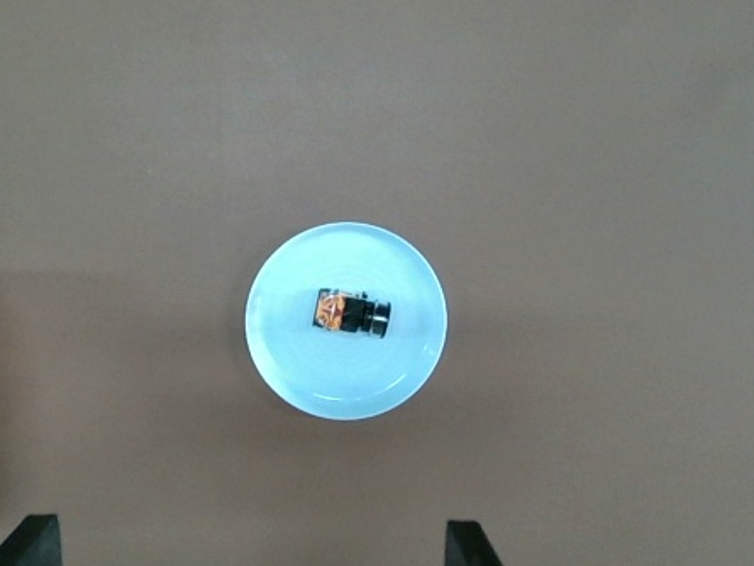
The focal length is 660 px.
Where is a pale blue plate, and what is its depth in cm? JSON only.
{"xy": [338, 375], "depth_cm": 62.7}
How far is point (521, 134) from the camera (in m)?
0.595
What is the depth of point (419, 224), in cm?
60.7
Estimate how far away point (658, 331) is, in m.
0.619
